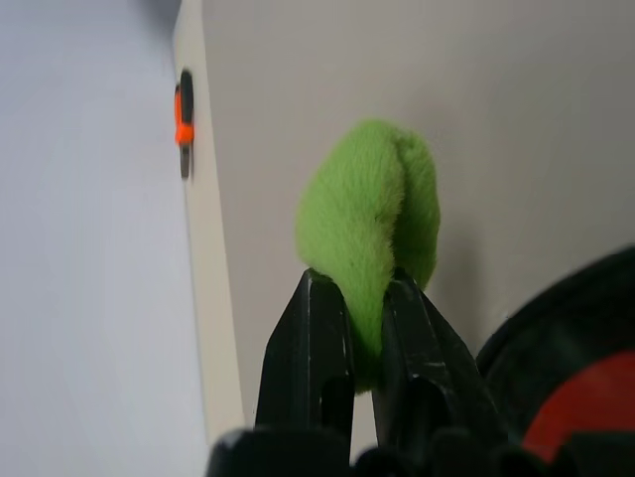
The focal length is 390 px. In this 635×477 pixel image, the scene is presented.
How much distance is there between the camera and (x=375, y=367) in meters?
0.07

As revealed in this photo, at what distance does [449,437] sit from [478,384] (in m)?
0.01

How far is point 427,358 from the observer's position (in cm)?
6.3

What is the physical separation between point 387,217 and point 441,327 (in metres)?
0.02

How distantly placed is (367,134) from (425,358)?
0.162 ft

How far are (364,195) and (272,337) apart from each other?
0.108ft

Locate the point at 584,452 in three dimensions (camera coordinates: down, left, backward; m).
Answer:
(0.028, -0.034, -0.050)

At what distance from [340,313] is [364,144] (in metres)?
0.04

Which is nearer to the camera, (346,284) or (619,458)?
(619,458)

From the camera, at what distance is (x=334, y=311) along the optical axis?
6.9 cm

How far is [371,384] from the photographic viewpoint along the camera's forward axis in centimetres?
7.1

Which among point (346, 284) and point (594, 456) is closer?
point (594, 456)

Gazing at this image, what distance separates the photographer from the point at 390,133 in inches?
3.45

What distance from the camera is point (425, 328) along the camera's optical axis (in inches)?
2.64

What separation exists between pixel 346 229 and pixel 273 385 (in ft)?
0.10

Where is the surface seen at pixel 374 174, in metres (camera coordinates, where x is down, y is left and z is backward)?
(-0.013, -0.011, -0.080)

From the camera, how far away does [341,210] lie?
78 mm

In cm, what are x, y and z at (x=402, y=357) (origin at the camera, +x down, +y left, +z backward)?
(1.9, -1.3, -6.2)

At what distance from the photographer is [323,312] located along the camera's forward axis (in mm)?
68

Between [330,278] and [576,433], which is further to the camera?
[330,278]

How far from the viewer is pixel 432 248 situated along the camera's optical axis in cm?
9.7
